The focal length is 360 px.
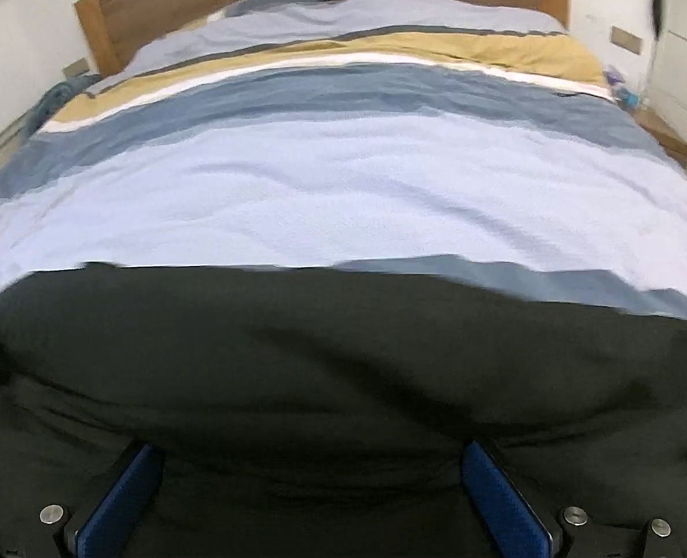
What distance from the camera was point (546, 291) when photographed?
9.64 inches

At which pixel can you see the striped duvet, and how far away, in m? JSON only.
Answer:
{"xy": [335, 183], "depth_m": 0.358}

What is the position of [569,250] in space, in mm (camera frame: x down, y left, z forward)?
(-33, -200, 273)

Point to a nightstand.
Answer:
[662, 132]

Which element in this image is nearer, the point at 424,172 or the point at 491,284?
the point at 491,284

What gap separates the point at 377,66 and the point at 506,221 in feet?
1.773

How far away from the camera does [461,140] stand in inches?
16.14

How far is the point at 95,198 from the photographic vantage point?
42.2cm

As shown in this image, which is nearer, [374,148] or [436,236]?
[436,236]

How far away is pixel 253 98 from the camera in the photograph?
0.576 metres

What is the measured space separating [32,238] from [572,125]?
87.3 centimetres

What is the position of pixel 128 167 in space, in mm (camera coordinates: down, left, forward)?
(-187, 323, 466)

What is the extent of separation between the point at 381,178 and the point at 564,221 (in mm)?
189

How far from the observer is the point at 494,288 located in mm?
250

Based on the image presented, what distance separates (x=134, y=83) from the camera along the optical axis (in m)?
0.853

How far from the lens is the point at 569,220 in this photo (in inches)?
11.83

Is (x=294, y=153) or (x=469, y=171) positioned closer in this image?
(x=469, y=171)

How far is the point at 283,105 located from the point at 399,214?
0.346 m

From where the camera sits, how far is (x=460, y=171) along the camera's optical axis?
1.171 ft
